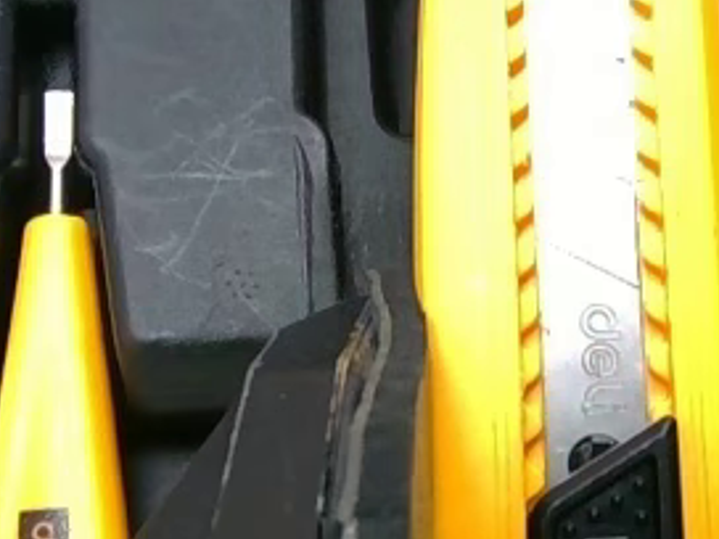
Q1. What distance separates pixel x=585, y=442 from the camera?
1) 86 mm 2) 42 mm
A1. 1

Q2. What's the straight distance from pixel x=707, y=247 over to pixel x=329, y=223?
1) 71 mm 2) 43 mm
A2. 2

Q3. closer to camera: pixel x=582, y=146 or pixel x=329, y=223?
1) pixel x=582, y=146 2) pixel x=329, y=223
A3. 1

